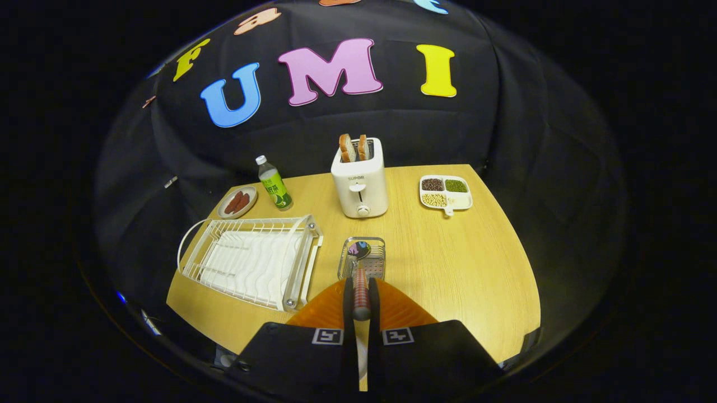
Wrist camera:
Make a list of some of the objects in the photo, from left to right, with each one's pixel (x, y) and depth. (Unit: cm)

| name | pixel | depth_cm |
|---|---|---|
| white dish rack | [266, 263] | 37.7 |
| green plastic bottle | [269, 175] | 44.8 |
| bread slice | [349, 154] | 41.6 |
| white toaster | [361, 187] | 37.6 |
| bread slice | [363, 149] | 40.3 |
| white divided plate | [457, 201] | 43.2 |

